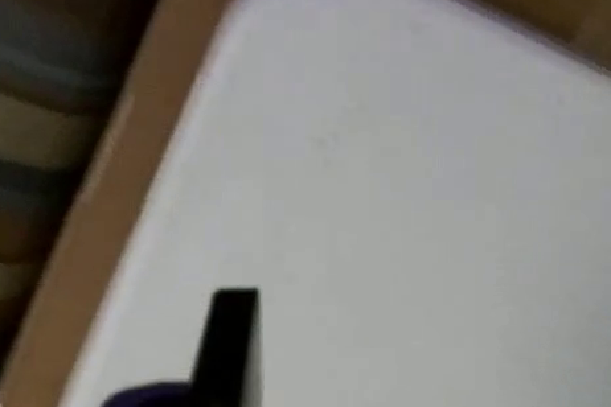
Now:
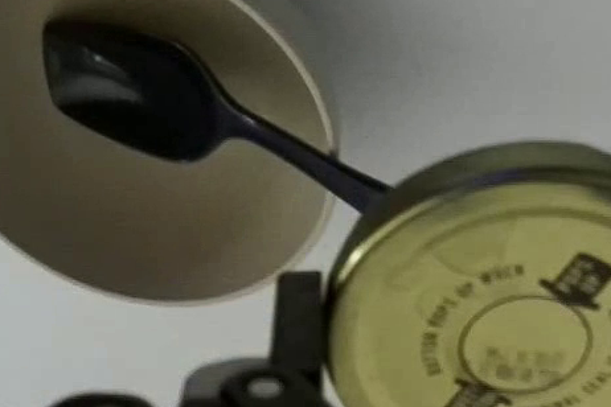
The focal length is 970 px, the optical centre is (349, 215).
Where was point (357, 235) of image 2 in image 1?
moved
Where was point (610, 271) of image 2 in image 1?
out of view
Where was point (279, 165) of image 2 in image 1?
out of view
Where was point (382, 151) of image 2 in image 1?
out of view
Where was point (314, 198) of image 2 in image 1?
out of view
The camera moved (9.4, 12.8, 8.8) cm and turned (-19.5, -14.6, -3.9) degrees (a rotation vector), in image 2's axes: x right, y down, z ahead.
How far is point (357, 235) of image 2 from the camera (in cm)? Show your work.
Same point in image 1: it moved, so can't triangulate
Depth by eye ~ 15.5 cm
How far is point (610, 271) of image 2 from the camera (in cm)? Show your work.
Same point in image 1: out of view, so can't triangulate
Depth by eye ~ 15.2 cm
